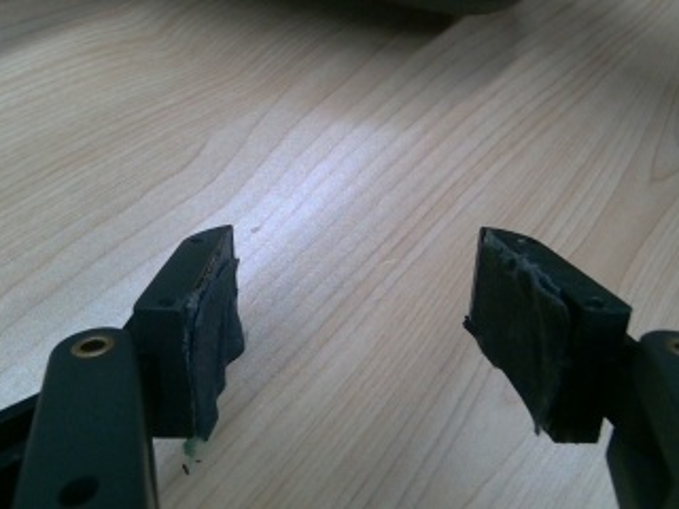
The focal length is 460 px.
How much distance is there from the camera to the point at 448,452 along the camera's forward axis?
5.39 inches

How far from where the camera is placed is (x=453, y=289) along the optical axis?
159 mm

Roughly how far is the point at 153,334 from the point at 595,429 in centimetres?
7.4

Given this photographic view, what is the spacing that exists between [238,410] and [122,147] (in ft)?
0.301

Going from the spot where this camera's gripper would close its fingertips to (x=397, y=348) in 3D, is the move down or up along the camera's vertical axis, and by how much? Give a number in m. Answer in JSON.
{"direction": "down", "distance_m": 0.027}

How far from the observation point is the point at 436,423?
0.139 meters

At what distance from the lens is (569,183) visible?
192mm

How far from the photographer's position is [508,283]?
0.090m

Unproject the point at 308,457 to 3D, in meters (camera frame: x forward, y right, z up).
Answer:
(0.126, -0.009, -0.056)

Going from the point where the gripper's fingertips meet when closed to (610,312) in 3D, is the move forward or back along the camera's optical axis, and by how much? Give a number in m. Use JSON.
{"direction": "back", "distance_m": 0.041}

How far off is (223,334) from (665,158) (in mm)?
217

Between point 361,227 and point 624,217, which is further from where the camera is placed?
point 624,217

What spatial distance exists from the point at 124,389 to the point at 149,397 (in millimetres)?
12

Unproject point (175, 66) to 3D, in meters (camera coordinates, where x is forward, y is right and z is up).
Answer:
(0.164, -0.060, 0.068)

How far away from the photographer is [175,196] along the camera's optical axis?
145 mm

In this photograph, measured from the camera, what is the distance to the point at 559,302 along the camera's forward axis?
7.6 cm

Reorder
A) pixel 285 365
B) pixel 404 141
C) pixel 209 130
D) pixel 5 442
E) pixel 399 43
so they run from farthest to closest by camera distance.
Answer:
pixel 399 43, pixel 404 141, pixel 209 130, pixel 285 365, pixel 5 442

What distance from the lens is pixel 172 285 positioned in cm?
7.6

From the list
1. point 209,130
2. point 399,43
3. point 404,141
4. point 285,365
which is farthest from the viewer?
point 399,43

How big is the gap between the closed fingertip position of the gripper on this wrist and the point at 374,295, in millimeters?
40

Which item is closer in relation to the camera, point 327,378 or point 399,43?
point 327,378

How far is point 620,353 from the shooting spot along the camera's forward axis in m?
0.074

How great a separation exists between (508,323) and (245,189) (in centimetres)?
9.5

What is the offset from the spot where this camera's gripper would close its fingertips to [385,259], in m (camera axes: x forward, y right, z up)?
(0.044, 0.012, 0.000)

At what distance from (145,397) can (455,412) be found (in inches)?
4.11

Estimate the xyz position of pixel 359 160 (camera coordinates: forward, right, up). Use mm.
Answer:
(169, 7, 34)
